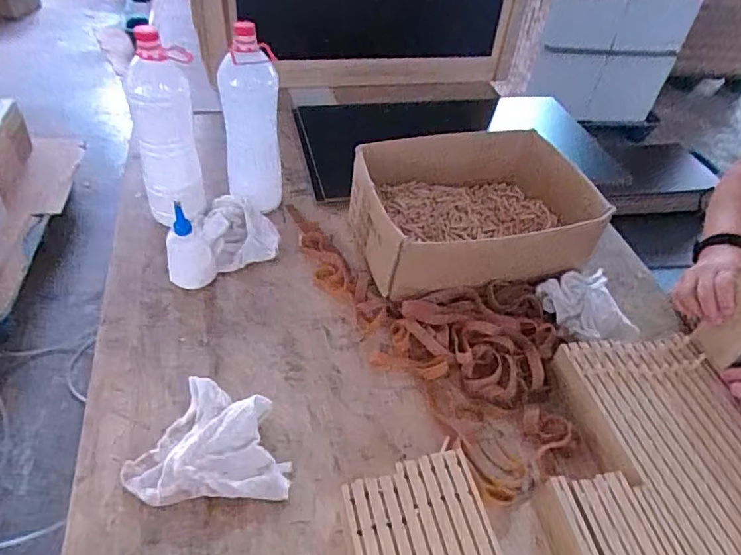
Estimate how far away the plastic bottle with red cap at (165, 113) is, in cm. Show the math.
Edges: (138, 25), (171, 225)
Physical span: about 31.1 cm
Span in the image = sqrt((171 - 138)^2 + (225 - 25)^2) = 203 px
Focal length: about 530 px
Distance = focal length * physical span / span in the image = 530 * 31.1 / 203 = 81.2 cm
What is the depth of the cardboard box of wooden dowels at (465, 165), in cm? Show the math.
Edges: (355, 245), (614, 208)
Physical span: about 42.8 cm
Span in the image = sqrt((614 - 355)^2 + (245 - 208)^2) = 262 px
Distance = focal length * physical span / span in the image = 530 * 42.8 / 262 = 86.6 cm
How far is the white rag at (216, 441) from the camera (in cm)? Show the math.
Edges: (121, 468), (292, 468)
Physical span: about 19.6 cm
Span in the image = 292 - 121 = 171 px
Distance = focal length * physical span / span in the image = 530 * 19.6 / 171 = 60.7 cm
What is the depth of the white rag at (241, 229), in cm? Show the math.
Edges: (227, 194), (252, 263)
Physical span: about 12.2 cm
Span in the image = sqrt((252 - 227)^2 + (263 - 194)^2) = 73 px
Distance = focal length * physical span / span in the image = 530 * 12.2 / 73 = 88.6 cm
